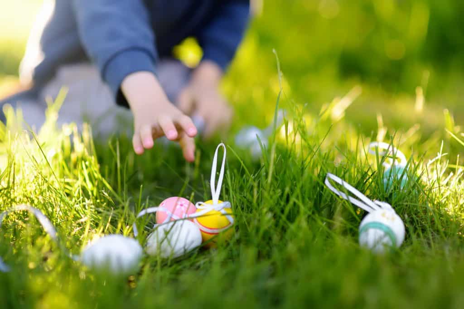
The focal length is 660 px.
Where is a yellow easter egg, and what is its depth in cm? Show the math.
Position in the image: (214, 224)
Opposite edges: (206, 245), (223, 201)
Size in the image = sqrt((223 - 206)**2 + (245 - 201)**2) = 47 px
Real size ~ 4.9 cm
Depth = focal length * real size / size in the image = 660 * 4.9 / 47 = 68.8 cm
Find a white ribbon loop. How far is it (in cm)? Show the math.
Position in the image: (221, 175)
Opposite edges: (214, 204), (220, 142)
Size in the image = sqrt((220 - 214)**2 + (204 - 142)**2) = 62 px
Real size ~ 6.5 cm
Depth = focal length * real size / size in the image = 660 * 6.5 / 62 = 69.2 cm
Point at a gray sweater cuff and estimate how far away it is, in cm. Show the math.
Position in the image: (125, 69)
Opposite edges: (110, 88), (143, 50)
Size in the image = sqrt((143 - 110)**2 + (88 - 50)**2) = 50 px
Real size ~ 6.8 cm
Depth = focal length * real size / size in the image = 660 * 6.8 / 50 = 89.8 cm
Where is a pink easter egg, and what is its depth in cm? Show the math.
Position in the image: (174, 209)
Opposite edges: (156, 214), (192, 204)
Size in the image = sqrt((192 - 156)**2 + (214 - 204)**2) = 37 px
Real size ~ 4.0 cm
Depth = focal length * real size / size in the image = 660 * 4.0 / 37 = 71.4 cm
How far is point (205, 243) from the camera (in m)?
0.677
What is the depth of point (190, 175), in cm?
88.2
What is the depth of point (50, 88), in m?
1.159
